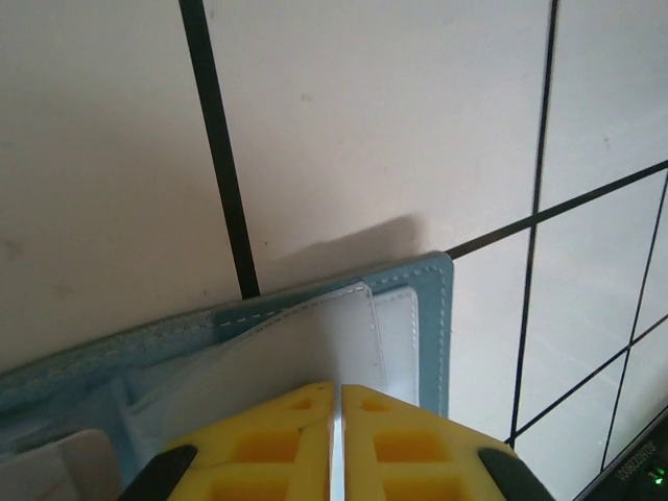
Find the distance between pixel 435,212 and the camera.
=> About 11.1 centimetres.
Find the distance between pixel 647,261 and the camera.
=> About 20.2 centimetres.
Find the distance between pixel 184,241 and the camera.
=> About 7.7 centimetres.
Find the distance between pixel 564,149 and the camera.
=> About 13.5 centimetres.
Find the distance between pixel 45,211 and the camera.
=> About 6.4 centimetres.
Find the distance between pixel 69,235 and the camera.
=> About 6.7 centimetres.
